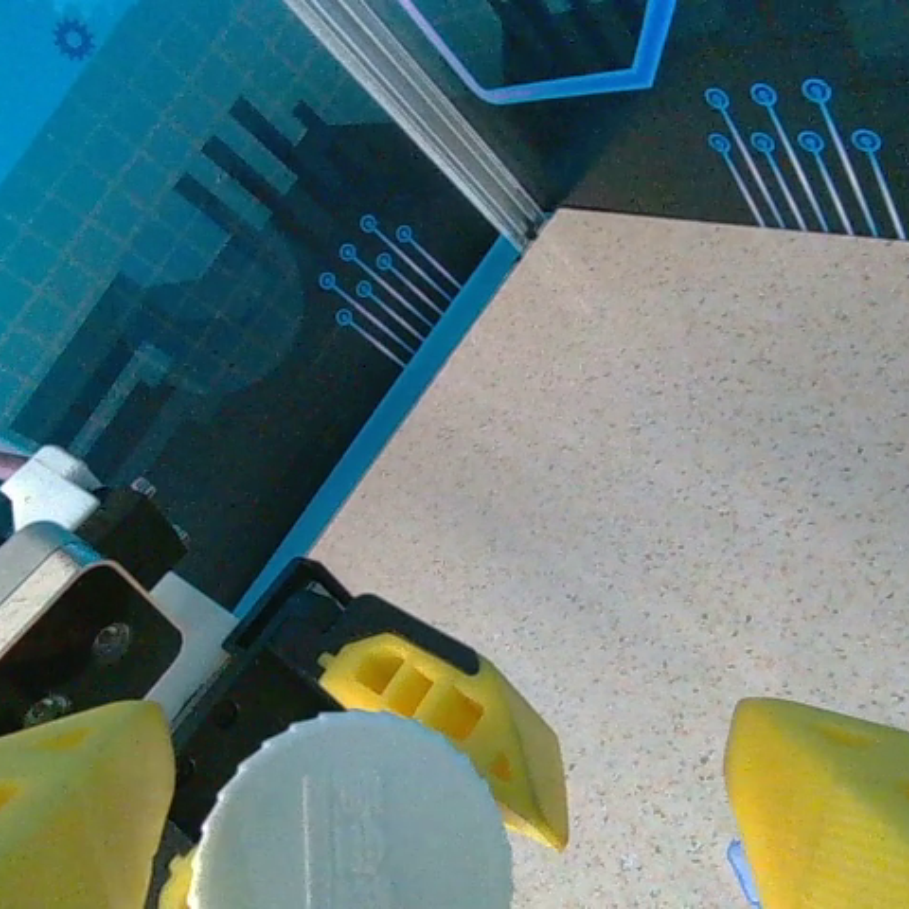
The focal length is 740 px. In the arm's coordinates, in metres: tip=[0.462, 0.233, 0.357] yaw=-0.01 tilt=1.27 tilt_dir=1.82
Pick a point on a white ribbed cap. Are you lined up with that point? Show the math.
White ribbed cap: pixel (355, 813)
Spot straight below the gripper: (489, 756)
Offset right in the picture ≈ -0.015 m
Offset up in the picture ≈ -0.006 m
Picture right, in the arm's axes = (cos(yaw), sin(yaw)) = (cos(-0.01), sin(-0.01)) = (1.000, -0.010)
Picture up, in the arm's axes = (-sin(yaw), cos(yaw)) = (0.010, 1.000)
Move = offset right * picture right + offset up * picture up = -0.015 * (1.000, -0.010) + (-0.006) * (0.010, 1.000) = (-0.015, -0.006) m
New position = tip + move = (0.462, 0.233) + (-0.015, -0.006) = (0.447, 0.227) m
Length of the move = sqrt((-0.015)^2 + (-0.006)^2) = 0.016 m
Lined up (within 0.02 m)? 0.016 < 0.02, so yes
